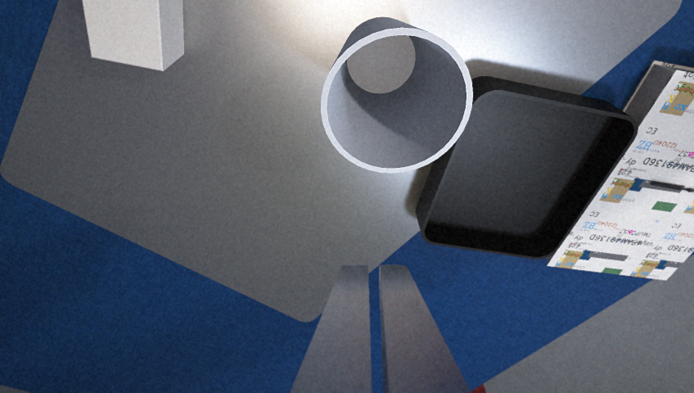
(1) Of the two, the cup located at 395,97 and point 194,248, which is closest to the camera? Reply in plain English.
Solution: That's the cup located at 395,97.
(2) At what distance from the camera does point 116,321 appear (cm)? No need to be exact. Reply in plain English.
Solution: Close to 41 centimetres.
(3) Guess how far the tray located at 521,169 is from the lens. Use cm. No need to be exact. Reply in plain English.
Solution: Around 30 centimetres.
(4) How far is the book located at 628,201 from where the picture was taken (cm)? No need to be exact. Reply in plain English.
Solution: 30 centimetres or so.
(5) Estimate depth: point 553,312. Use cm. No need to be exact. Reply in plain English.
Solution: About 41 centimetres.
(6) How far is the block located at 136,31 from me, looking through this camera (cm)? No need to be exact. Reply in plain English.
Solution: 21 centimetres or so.
